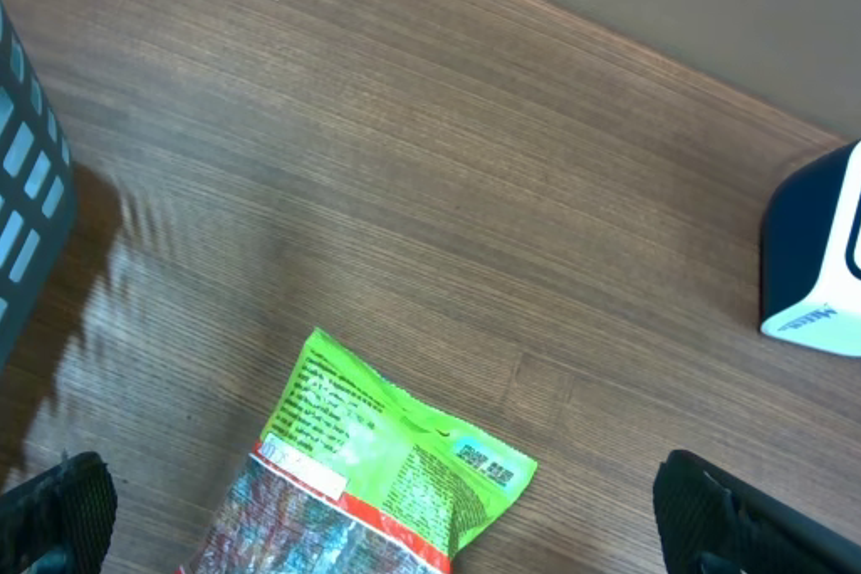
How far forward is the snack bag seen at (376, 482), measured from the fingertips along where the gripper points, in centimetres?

Around 13.0 centimetres to go.

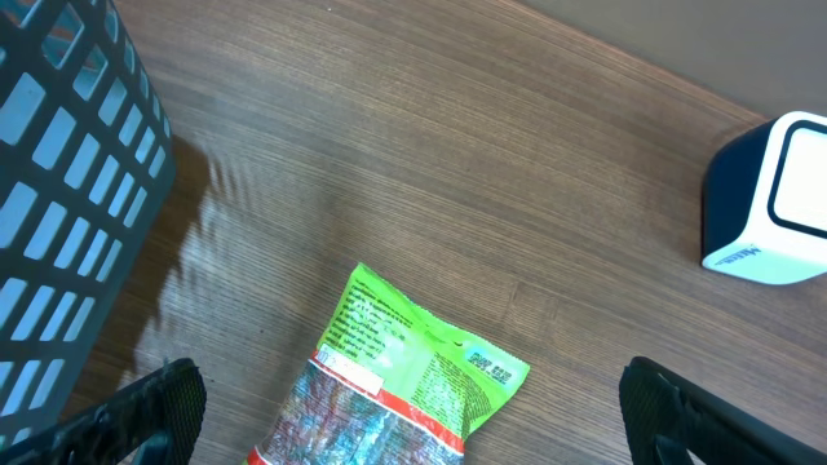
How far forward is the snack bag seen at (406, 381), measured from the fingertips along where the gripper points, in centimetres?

Around 13.0 centimetres to go.

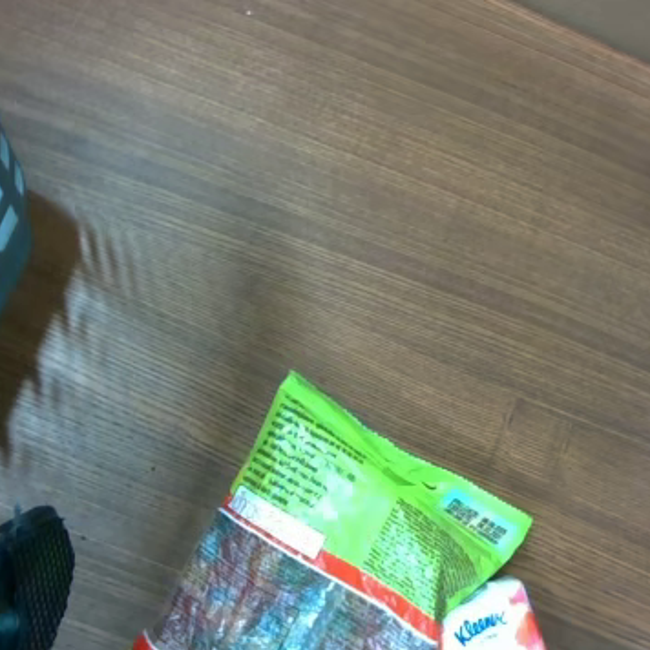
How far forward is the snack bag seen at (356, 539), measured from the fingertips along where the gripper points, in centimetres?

Around 13.0 centimetres to go.

